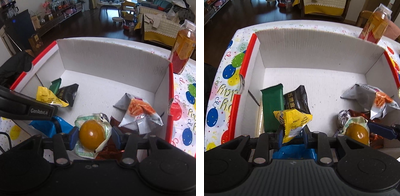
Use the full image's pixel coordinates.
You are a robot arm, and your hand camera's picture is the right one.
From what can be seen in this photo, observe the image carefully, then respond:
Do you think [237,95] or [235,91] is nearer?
[237,95]

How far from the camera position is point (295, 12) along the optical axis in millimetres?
1642

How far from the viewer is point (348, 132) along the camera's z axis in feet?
0.50

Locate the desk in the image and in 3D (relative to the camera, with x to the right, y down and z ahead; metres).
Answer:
(223, 81), at (-0.195, -0.043, 0.231)

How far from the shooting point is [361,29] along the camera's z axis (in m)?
0.39

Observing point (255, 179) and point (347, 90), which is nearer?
point (255, 179)

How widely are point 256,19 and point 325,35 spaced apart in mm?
1993

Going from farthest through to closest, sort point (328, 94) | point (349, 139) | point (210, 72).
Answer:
point (210, 72) → point (328, 94) → point (349, 139)

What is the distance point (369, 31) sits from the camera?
0.27 m

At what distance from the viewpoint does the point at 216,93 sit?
0.22 meters

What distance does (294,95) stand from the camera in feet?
0.64

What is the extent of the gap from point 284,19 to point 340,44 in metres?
1.80

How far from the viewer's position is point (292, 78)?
250 millimetres

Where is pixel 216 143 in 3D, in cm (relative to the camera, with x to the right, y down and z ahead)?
(-18.0, 9.8, 17.5)

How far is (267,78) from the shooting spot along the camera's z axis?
9.62 inches

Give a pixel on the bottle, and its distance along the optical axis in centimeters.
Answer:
(375, 25), 23.9 centimeters

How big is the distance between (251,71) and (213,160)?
0.13 meters

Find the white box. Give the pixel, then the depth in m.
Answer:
[316,54], 0.222 m

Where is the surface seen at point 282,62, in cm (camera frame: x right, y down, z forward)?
(-4.2, -7.9, 24.2)

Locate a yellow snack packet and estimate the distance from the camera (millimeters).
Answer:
(292, 123), 125 millimeters
